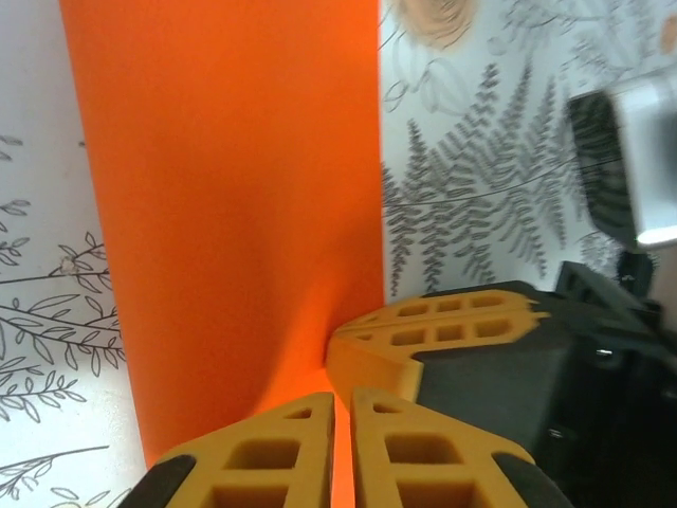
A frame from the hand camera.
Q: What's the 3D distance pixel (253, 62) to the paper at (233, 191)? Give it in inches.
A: 1.3 inches
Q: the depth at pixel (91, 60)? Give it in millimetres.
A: 88 millimetres
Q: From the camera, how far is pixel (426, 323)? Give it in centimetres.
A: 12.8 centimetres
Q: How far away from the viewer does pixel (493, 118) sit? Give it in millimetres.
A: 162 millimetres
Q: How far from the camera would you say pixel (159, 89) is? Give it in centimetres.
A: 9.4 centimetres
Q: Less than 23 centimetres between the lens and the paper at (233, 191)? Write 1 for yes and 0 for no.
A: 1
